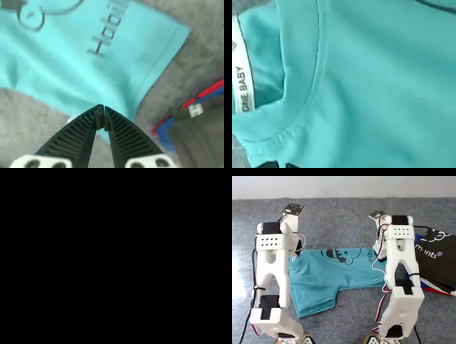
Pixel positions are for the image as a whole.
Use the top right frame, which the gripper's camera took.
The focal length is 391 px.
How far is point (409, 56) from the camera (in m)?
0.199
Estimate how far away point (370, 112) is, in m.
0.207
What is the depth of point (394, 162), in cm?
21.4
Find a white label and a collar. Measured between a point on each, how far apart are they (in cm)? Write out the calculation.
White label: at (235, 64), depth ≈ 19.3 cm
Collar: at (287, 72), depth ≈ 19.5 cm
Gap across the image ≈ 2.5 cm
Depth gap = 19.5 − 19.3 = 0.2 cm
Total distance = √(gap across the image² + depth gap²) = √(2.5² + 0.2²) = 2.5 cm
